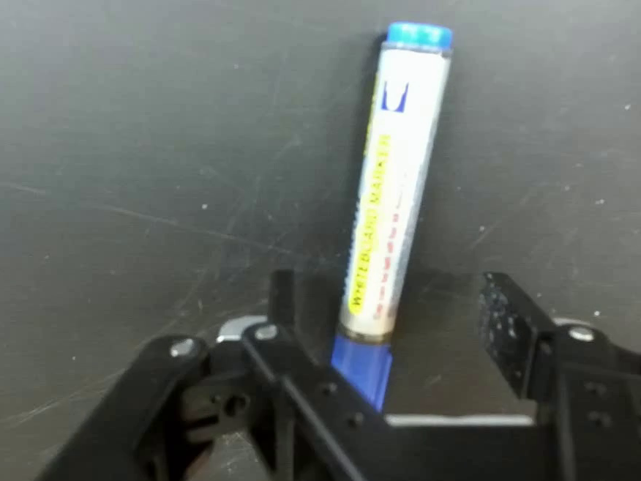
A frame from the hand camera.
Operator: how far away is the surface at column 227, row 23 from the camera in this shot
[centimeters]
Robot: The surface at column 227, row 23 sits about 15.2 centimeters away.
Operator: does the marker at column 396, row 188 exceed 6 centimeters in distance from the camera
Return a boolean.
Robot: true
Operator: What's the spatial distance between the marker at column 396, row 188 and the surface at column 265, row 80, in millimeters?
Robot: My estimate is 51 millimeters.
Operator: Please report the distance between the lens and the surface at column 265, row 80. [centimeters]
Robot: 15.8 centimeters from the camera.
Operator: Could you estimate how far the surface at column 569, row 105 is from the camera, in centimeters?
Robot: It's roughly 16.6 centimeters from the lens.
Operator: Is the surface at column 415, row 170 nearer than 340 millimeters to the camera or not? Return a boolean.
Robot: true
